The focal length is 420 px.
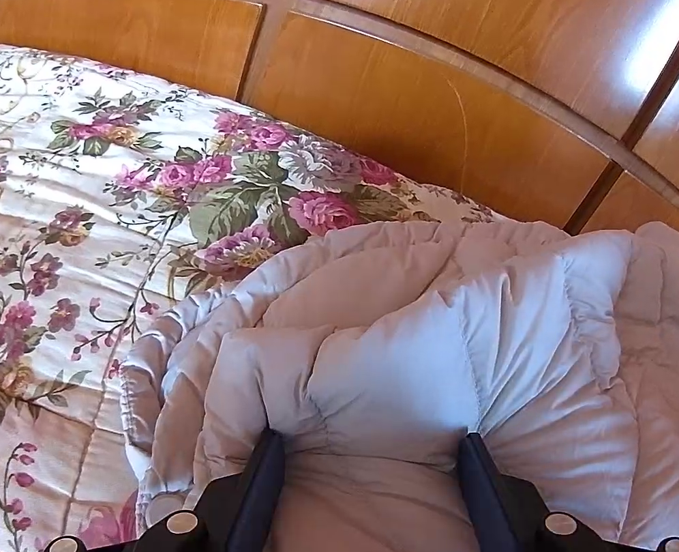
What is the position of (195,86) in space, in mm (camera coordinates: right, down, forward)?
(-159, -214, 417)

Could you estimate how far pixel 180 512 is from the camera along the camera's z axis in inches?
2.87

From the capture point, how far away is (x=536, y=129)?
0.402m

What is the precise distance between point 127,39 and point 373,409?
18.94 inches

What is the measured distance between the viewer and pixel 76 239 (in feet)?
0.735

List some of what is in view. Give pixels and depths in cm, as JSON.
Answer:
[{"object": "pale lilac quilted puffer garment", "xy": [440, 364], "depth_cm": 11.3}]

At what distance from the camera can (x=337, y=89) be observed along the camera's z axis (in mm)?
410

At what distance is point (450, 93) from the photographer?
0.397m

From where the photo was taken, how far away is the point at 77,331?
0.180 meters

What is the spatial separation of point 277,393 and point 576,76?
43.7 cm

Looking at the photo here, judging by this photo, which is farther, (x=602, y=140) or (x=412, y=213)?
(x=602, y=140)

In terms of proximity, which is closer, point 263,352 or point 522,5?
point 263,352

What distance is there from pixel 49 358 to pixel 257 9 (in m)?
0.371

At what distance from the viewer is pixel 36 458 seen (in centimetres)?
12.7

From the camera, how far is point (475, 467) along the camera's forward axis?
0.320ft

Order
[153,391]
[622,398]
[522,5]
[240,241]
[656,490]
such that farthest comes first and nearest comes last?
[522,5] → [240,241] → [153,391] → [622,398] → [656,490]

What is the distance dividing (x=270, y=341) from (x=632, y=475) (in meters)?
0.120

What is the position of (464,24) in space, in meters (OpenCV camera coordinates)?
(0.116, -0.255, 0.353)
